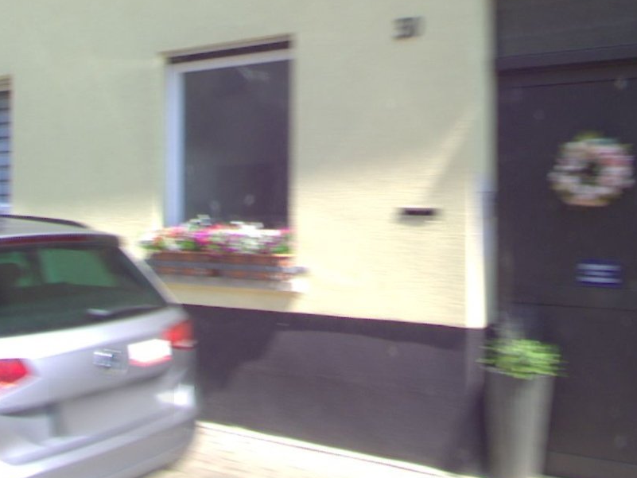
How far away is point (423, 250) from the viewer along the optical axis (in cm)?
465

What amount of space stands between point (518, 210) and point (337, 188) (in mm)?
1134

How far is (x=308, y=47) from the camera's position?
16.6 feet

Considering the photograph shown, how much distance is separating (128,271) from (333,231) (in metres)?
1.52

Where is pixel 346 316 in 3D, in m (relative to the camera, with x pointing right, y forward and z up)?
(0.18, 4.90, -0.46)

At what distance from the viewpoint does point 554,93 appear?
4.42 m

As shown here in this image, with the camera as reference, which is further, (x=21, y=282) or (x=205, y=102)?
(x=205, y=102)

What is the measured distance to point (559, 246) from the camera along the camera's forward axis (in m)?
4.41

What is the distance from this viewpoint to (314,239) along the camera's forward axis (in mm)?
5058

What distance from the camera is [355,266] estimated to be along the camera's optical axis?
4.88m

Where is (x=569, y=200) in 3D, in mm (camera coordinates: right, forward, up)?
(1395, 4302, 205)

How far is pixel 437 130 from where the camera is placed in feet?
15.0

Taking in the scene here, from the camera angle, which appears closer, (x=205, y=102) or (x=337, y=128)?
(x=337, y=128)

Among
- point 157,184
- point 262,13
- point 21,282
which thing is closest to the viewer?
point 21,282

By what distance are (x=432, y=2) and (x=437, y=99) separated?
56 cm

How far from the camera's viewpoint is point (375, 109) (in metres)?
4.79

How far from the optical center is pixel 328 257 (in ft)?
16.4

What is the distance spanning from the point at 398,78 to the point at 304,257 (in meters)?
1.27

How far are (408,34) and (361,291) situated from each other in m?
1.53

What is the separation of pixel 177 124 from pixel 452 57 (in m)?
2.31

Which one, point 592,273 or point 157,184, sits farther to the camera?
point 157,184

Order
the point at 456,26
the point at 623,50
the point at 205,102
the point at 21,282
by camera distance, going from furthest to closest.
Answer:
the point at 205,102 → the point at 456,26 → the point at 623,50 → the point at 21,282

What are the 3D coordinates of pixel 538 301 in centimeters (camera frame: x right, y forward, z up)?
(126, 447, -34)
